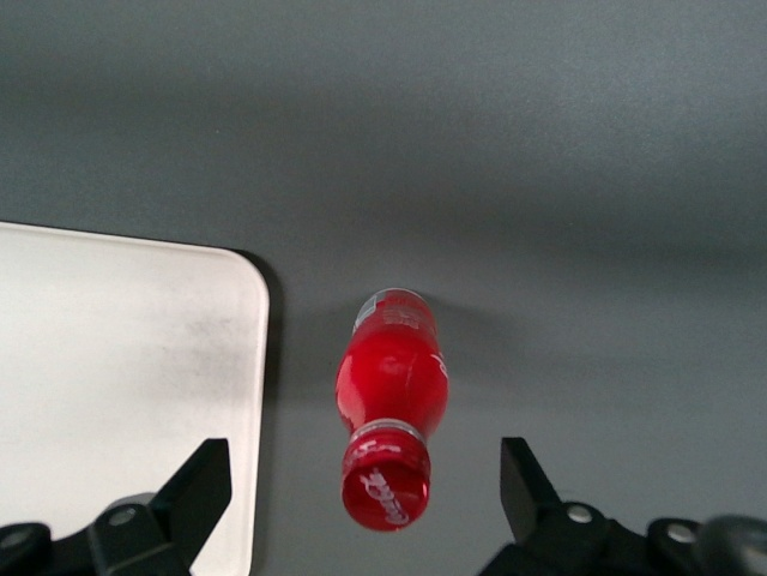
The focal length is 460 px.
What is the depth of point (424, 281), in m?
0.306
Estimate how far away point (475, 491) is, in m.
0.333
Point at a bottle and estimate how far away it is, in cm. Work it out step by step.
Position in the image: (392, 372)
Edges: (339, 409), (444, 409)
Span in pixels = 444 - 339 = 105 px
Real span ≈ 4.4 cm
Depth = focal length · real span / span in pixels = 460 · 4.4 / 105 = 19.3 cm
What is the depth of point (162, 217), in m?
0.298
